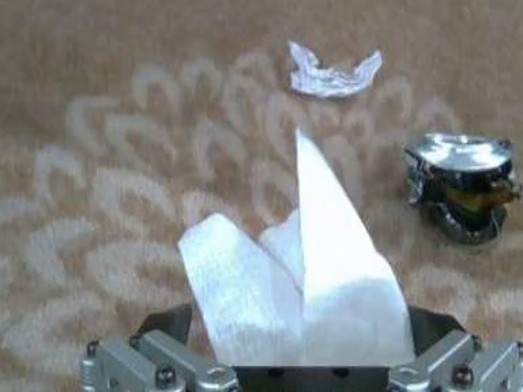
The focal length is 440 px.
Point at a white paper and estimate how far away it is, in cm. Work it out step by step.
Location: (318, 82)
Endpoints: (297, 68), (373, 76)
Size in the image = sqrt((373 - 297)**2 + (76 - 68)**2) = 76 px
Physical size ~ 6.4 cm
Distance = focal length * physical size / size in the image = 440 * 6.4 / 76 = 37.1 cm
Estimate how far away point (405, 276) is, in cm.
28.2
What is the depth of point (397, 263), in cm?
28.7
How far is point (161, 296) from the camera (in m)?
0.255
